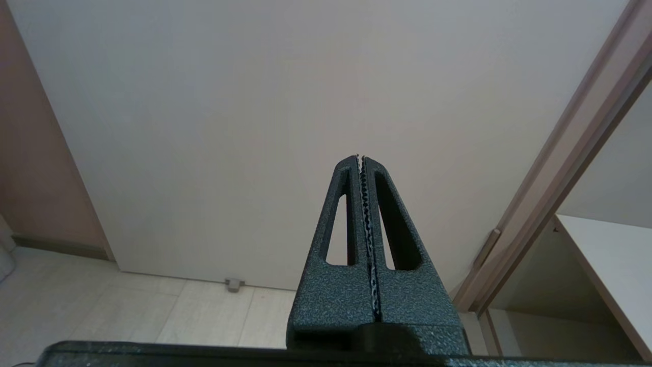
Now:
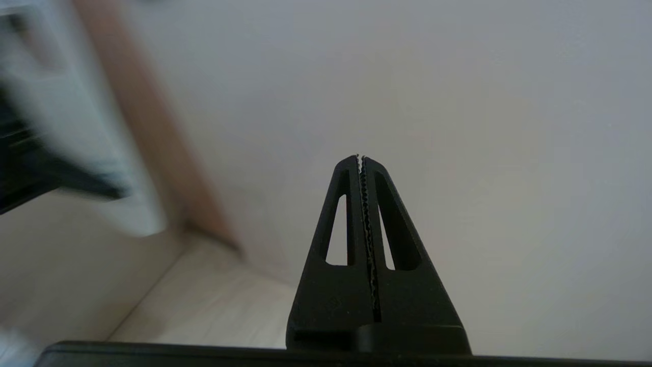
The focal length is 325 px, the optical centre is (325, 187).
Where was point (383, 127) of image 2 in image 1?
[273, 17]
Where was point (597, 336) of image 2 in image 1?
[452, 217]
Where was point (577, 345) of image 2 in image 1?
[442, 237]
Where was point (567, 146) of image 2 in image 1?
[404, 16]
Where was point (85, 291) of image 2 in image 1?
out of view
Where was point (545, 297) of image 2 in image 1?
[413, 186]
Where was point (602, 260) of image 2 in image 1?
[441, 127]
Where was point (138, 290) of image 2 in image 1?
out of view
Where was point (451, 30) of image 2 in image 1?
out of view
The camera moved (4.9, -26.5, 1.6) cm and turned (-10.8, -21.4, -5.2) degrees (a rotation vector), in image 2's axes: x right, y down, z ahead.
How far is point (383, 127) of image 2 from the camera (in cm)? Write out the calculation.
Match in image 1: (273, 17)
Lens distortion: small
Without the rotation = (273, 17) rotated by (10.8, 21.4, 5.2) degrees = (419, -75)
Shift in y = -75 - 127 = -202 px
Pixels from centre = -75 - 187 = -262 px
Depth = (focal length * move down - pixels from centre * move ahead) / shift = (325 * (-26.5) - (-262) * 1.6) / (-202) = (-8612.5 - (-419.2)) / (-202) = -8193.3 / (-202) = 40.6 cm
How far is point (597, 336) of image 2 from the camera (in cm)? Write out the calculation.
Match in image 1: (452, 217)
Lens distortion: small
Without the rotation = (452, 217) rotated by (10.8, 21.4, 5.2) degrees = (623, 176)
Shift in y = 176 - 336 = -160 px
Pixels from centre = 176 - 187 = -11 px
Depth = (focal length * move down - pixels from centre * move ahead) / shift = (325 * (-26.5) - (-11) * 1.6) / (-160) = (-8612.5 - (-17.6)) / (-160) = -8594.9 / (-160) = 53.7 cm
